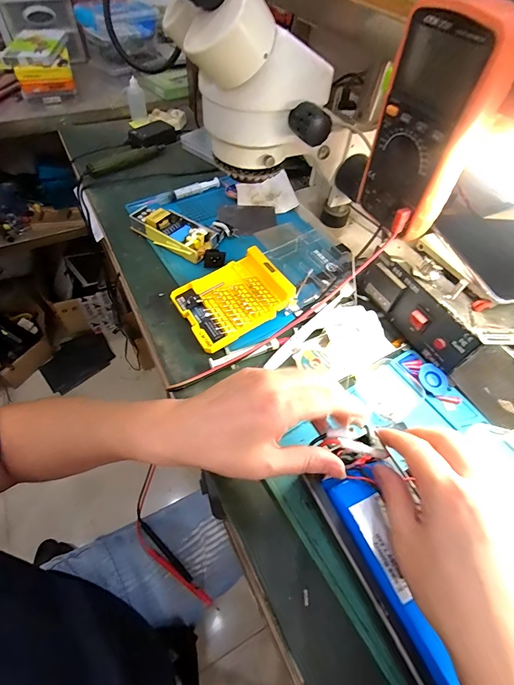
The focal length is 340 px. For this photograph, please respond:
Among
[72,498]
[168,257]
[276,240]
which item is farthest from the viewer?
[72,498]

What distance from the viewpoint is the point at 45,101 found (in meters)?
0.69

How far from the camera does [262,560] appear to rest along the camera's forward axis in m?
0.30

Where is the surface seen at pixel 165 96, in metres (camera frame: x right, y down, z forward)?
(-0.212, -0.568, 0.750)

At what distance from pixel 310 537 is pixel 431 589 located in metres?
0.14

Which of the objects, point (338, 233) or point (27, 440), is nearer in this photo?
point (27, 440)

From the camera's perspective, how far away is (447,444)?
0.24 m

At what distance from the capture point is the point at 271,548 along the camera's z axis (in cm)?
30.9

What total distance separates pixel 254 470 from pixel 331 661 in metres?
0.17

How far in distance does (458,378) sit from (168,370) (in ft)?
1.11

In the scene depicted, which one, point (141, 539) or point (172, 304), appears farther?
point (141, 539)

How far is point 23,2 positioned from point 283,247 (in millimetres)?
851

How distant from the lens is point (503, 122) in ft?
0.90

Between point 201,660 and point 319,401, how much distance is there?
0.92m

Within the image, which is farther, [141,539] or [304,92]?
[141,539]

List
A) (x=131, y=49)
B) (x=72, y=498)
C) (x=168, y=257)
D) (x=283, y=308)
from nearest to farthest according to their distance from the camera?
(x=283, y=308)
(x=168, y=257)
(x=131, y=49)
(x=72, y=498)

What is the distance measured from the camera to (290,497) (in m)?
0.33

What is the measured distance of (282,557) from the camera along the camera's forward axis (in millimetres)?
306

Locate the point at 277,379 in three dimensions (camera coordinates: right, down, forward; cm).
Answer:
(1.5, 2.7, 26.0)

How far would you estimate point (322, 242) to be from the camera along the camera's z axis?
20.59 inches

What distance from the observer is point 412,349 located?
43.7cm

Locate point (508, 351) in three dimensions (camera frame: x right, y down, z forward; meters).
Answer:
(0.249, 0.008, 0.344)

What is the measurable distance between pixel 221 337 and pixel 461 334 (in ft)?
0.87
